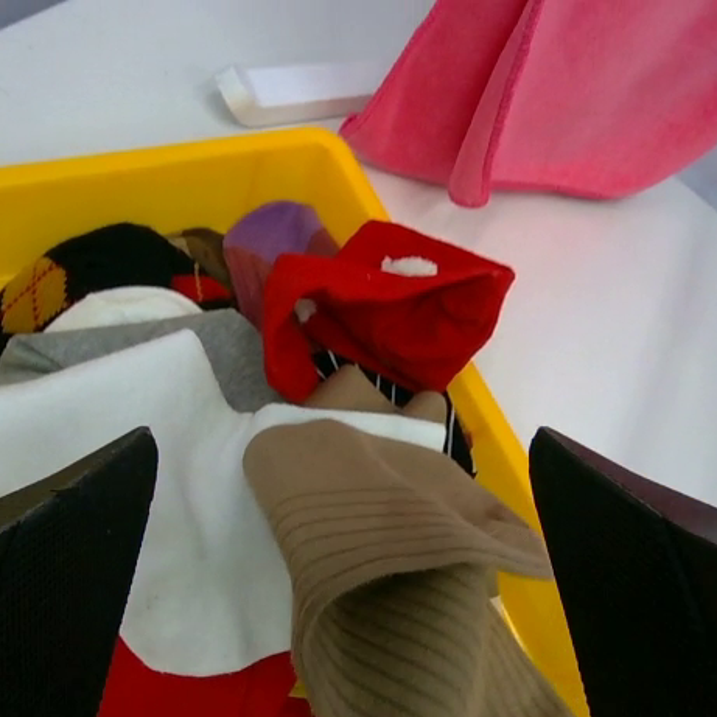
How big is the sideways gap from the hand to the tan sock @ (408,660), and which way, in centimetres? Tell me briefly.
Answer:
I'd say 1.8 centimeters to the right.
Compute the distance from the fingertips to the Santa sock @ (346,296). I need it in centimetres. Tell me briefly.
Answer:
8.7 centimeters, roughly.
How much distance separates the camera from the tan sock @ (408,660), in centimetres? Tell me briefly.
Answer:
Close to 17.2 centimeters.
